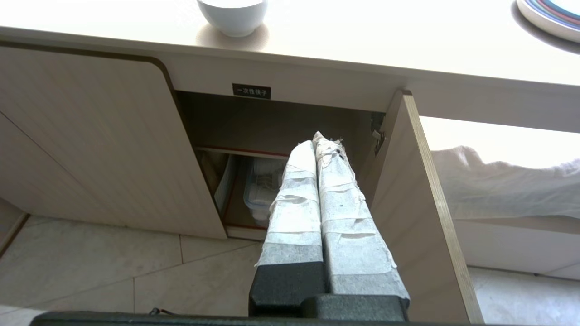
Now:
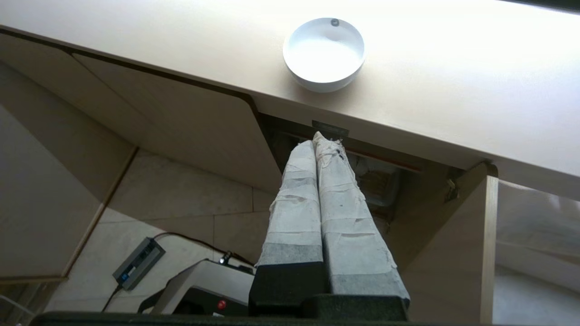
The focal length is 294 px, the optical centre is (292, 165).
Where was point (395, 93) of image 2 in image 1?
[307, 36]
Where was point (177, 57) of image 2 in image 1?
[72, 21]
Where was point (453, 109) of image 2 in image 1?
[361, 43]
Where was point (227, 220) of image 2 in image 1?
[151, 280]
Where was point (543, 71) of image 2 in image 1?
[422, 17]
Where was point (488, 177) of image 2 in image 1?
[405, 98]
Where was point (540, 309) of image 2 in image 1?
[485, 298]
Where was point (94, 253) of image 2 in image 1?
out of view
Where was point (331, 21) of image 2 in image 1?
out of view
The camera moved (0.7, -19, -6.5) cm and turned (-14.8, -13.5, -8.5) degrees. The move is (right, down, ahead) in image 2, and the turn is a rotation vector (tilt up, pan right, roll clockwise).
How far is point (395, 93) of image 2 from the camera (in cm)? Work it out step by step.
In image 1: (307, 36)
Lens distortion: small
Corrected for the turn = (307, 36) rotated by (14.8, 13.5, 8.5) degrees = (418, -69)
Parallax in y = -69 - 93 = -162 px
Pixels from centre = -69 - 165 = -234 px
Depth = (focal length × move down - pixels from centre × move ahead) / parallax = (294 × (-19) - (-234) × (-6.5)) / (-162) = (-5586 - 1521) / (-162) = -7107 / (-162) = 43.9 cm
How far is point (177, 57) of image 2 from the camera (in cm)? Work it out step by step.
In image 1: (72, 21)
Lens distortion: small
Corrected for the turn = (72, 21) rotated by (14.8, 13.5, 8.5) degrees = (166, -89)
Parallax in y = -89 - 57 = -146 px
Pixels from centre = -89 - 165 = -254 px
Depth = (focal length × move down - pixels from centre × move ahead) / parallax = (294 × (-19) - (-254) × (-6.5)) / (-146) = (-5586 - 1651) / (-146) = -7237 / (-146) = 49.6 cm
